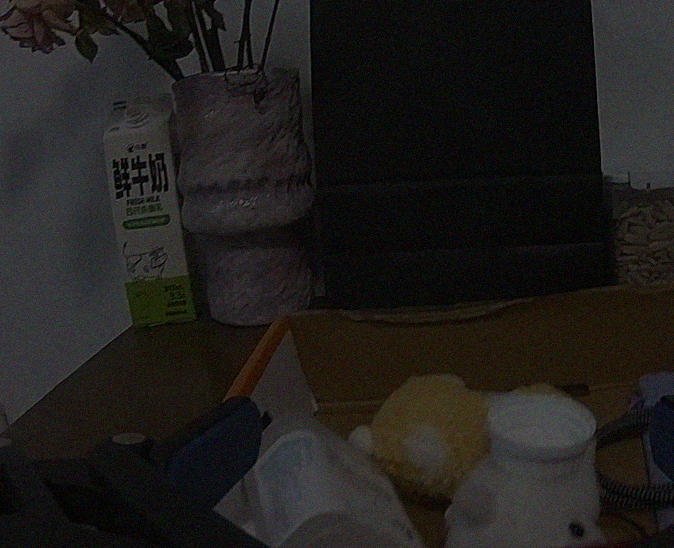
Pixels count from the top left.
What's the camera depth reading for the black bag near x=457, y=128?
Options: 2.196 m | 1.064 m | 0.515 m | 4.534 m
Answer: 0.515 m
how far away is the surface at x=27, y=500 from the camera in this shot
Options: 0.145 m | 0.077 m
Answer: 0.077 m
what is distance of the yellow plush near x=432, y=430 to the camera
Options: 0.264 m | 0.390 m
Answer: 0.264 m
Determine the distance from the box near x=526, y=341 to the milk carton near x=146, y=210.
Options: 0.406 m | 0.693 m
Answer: 0.406 m
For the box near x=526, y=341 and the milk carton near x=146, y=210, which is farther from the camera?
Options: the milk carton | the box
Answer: the milk carton
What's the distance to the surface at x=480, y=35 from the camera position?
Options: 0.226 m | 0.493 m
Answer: 0.493 m
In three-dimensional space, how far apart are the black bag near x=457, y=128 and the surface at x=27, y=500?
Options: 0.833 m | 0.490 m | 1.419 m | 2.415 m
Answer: 0.490 m
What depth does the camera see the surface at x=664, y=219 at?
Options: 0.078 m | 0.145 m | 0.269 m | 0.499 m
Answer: 0.499 m
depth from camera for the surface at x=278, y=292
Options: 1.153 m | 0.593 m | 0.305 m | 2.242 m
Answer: 0.593 m
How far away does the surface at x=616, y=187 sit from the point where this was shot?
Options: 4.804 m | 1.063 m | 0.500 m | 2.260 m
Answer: 0.500 m
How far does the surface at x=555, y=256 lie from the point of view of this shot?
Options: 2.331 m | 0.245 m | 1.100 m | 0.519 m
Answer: 0.519 m
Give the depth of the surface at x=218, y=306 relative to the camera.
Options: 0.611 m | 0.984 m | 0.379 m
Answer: 0.611 m
